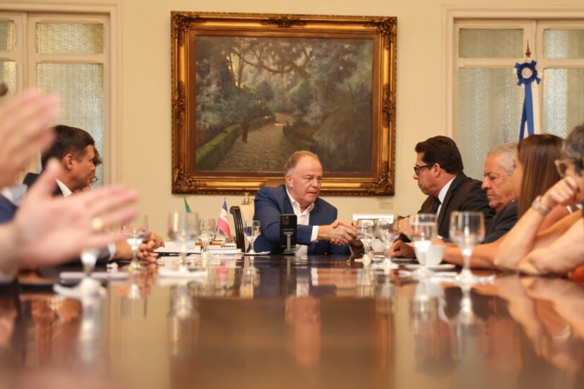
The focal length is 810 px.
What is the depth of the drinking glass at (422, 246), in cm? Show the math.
Edges: (423, 213), (423, 276)
Physical span ≈ 20.3 cm
Span in the image = 276 − 213 = 63 px
Distance from the camera = focal length × physical span / span in the image = 810 × 20.3 / 63 = 261.0 cm
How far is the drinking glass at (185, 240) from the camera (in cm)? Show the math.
Edges: (183, 210), (183, 270)
Physical span ≈ 18.7 cm
Span in the image = 270 − 210 = 60 px
Distance from the camera = focal length × physical span / span in the image = 810 × 18.7 / 60 = 252.4 cm
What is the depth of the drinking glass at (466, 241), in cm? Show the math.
Edges: (467, 211), (467, 283)
Physical span ≈ 20.4 cm
Span in the image = 283 − 211 = 72 px
Distance from the camera = focal length × physical span / span in the image = 810 × 20.4 / 72 = 229.5 cm
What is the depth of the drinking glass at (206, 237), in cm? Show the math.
Edges: (209, 218), (206, 252)
Physical span ≈ 17.0 cm
Span in the image = √((209 − 206)² + (252 − 218)²) = 34 px
Distance from the camera = focal length × physical span / span in the image = 810 × 17.0 / 34 = 405.0 cm
